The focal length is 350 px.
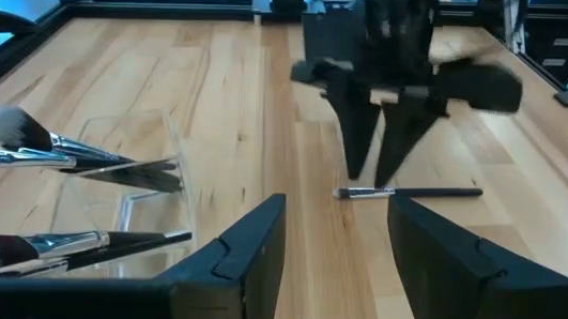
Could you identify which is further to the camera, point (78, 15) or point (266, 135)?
point (78, 15)

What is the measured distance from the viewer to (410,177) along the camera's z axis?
1.056 ft

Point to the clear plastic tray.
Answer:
[124,173]

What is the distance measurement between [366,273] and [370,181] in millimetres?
93

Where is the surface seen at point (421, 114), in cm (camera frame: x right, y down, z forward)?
(9.7, -3.2, 23.5)

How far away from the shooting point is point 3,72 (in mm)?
447

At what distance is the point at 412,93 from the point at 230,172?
0.180 metres

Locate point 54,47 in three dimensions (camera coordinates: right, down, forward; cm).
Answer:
(-32.5, -15.9, 50.7)

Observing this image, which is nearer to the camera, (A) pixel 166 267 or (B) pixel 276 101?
(A) pixel 166 267

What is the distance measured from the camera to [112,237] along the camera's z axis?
0.674 feet

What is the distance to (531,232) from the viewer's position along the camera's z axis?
274 mm

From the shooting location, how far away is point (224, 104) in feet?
1.335

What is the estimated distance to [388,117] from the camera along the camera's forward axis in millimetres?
246

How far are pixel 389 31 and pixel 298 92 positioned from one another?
225 millimetres

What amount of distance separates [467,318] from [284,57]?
1.542ft

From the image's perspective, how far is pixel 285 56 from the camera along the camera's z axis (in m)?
0.500

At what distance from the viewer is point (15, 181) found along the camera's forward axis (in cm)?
31.6
